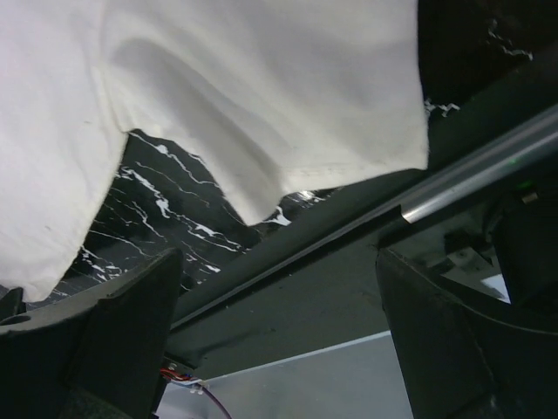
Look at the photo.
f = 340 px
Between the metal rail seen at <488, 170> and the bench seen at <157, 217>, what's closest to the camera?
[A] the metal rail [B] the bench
[A] the metal rail

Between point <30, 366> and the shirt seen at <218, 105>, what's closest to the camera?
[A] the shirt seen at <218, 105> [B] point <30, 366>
[B] point <30, 366>

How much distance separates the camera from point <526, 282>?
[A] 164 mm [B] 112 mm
[A] 164 mm

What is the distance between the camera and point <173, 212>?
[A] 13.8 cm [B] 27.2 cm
[B] 27.2 cm

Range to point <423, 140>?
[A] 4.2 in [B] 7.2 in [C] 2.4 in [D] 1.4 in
[B] 7.2 in

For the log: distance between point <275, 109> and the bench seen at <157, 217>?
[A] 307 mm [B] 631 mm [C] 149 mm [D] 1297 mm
[C] 149 mm

